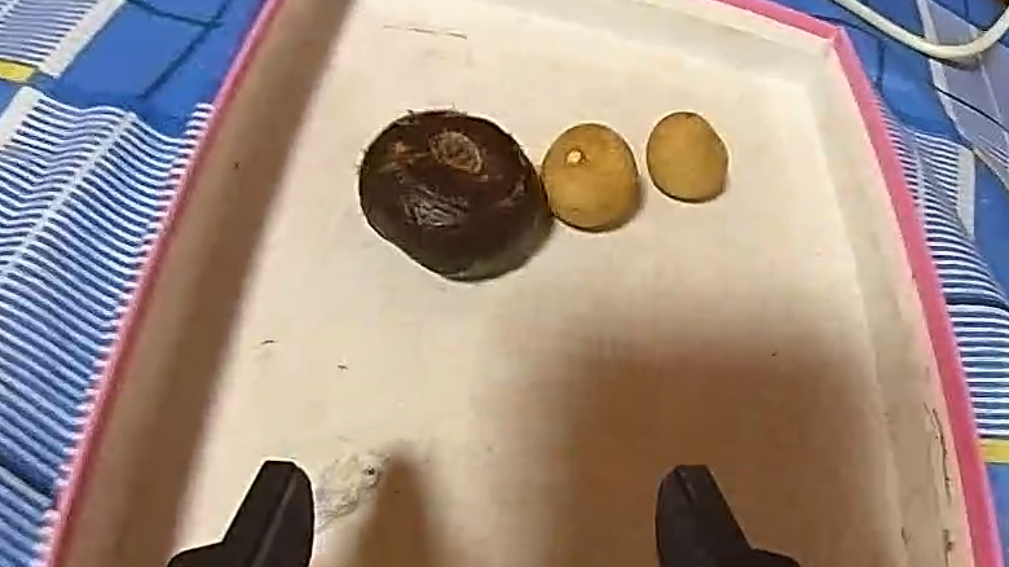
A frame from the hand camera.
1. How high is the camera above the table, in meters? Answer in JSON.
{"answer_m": 0.158}
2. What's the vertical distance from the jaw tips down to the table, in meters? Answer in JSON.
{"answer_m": 0.035}
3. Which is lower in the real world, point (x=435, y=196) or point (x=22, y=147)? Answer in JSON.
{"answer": "point (x=22, y=147)"}
